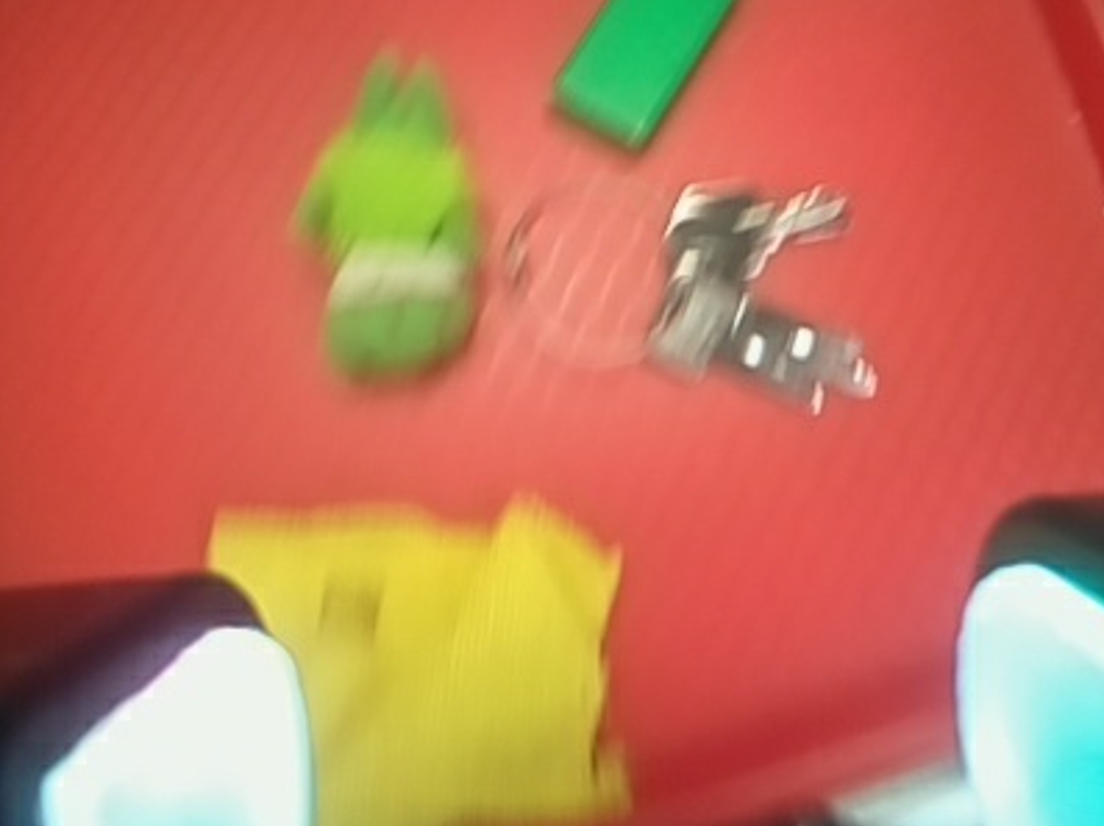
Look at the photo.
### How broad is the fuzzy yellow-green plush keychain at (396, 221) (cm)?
4.3 cm

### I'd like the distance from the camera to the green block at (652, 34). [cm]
Depth: 25.1 cm.

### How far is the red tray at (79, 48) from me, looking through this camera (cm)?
I'd say 25.1 cm.

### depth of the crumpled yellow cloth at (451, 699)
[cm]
22.2 cm, roughly.

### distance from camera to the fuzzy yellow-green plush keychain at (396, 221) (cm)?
Estimated at 22.1 cm.

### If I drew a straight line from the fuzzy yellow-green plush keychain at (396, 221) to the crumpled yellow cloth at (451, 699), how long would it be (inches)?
The distance is about 4.6 in.

